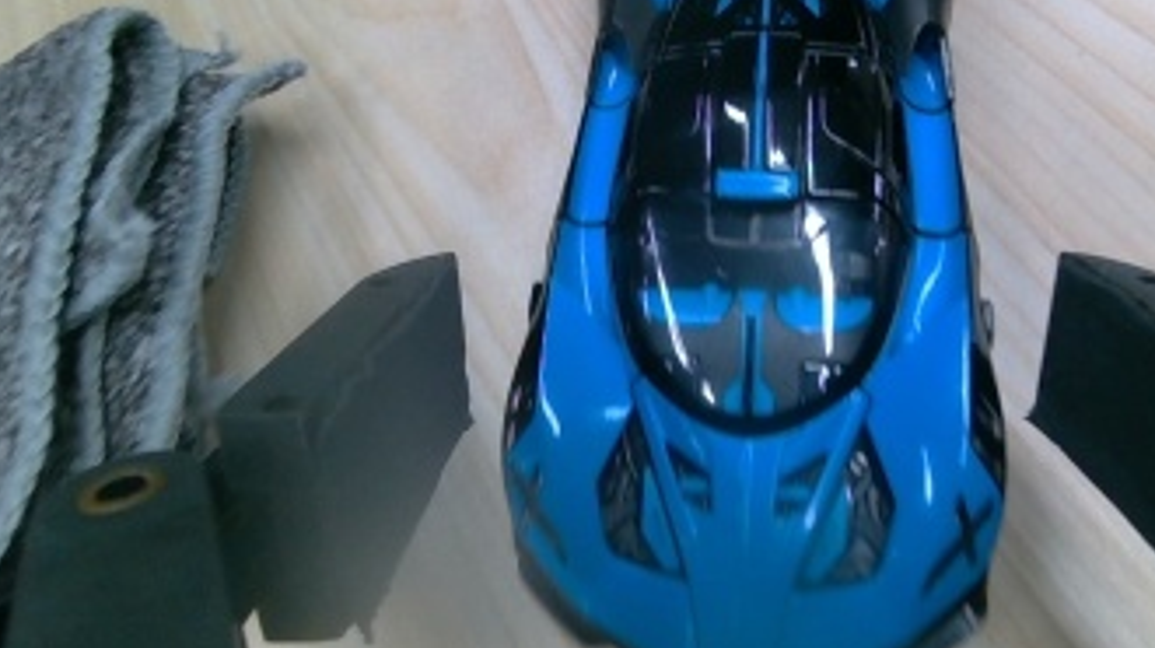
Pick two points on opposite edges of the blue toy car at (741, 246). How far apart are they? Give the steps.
Real size ~ 6.3 cm
Opposite edges: (551, 246), (974, 246)
Size in the image = 974 - 551 = 423 px
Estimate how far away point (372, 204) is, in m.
0.153
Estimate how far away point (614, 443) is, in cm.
10.2
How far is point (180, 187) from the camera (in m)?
0.129
